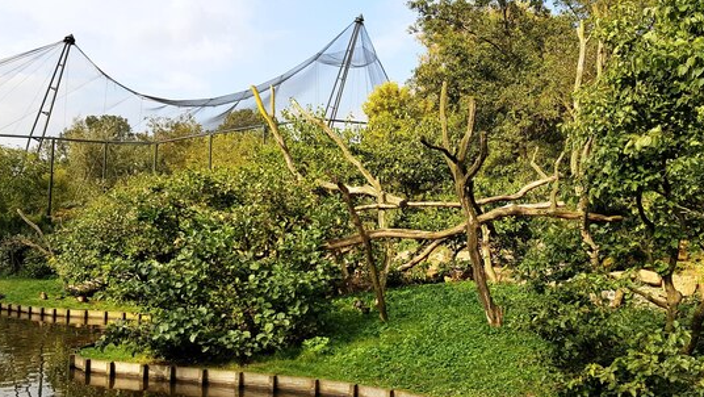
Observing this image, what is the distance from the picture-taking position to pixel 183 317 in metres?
8.98

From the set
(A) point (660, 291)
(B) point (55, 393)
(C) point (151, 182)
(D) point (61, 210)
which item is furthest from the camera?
(D) point (61, 210)

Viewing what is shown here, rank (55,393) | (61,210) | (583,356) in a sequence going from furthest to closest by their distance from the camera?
(61,210) > (55,393) > (583,356)

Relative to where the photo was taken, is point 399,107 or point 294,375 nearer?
point 294,375

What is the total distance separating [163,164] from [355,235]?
2229 cm

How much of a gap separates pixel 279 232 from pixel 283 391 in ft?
7.86

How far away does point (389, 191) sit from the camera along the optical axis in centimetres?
1473

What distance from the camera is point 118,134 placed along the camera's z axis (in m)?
39.9

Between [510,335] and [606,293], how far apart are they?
8.45ft

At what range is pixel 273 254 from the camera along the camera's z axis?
10.2m

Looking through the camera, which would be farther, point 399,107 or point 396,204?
point 399,107

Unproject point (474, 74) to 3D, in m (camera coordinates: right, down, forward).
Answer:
(3.66, -3.70, 20.93)

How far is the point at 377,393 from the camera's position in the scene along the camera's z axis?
804 cm

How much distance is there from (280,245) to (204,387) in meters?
2.13

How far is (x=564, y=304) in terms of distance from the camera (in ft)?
20.8

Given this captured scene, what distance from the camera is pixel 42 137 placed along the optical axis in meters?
24.2

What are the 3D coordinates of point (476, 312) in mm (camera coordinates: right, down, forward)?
(1785, 1633, 10150)

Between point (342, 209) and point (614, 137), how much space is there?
6.01m

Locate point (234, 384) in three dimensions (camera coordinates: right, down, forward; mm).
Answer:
(-1445, 2287, 8783)

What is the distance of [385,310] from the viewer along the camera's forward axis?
33.6 ft

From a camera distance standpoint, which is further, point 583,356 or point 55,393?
point 55,393

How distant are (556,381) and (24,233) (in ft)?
63.6

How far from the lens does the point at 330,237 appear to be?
1094 cm
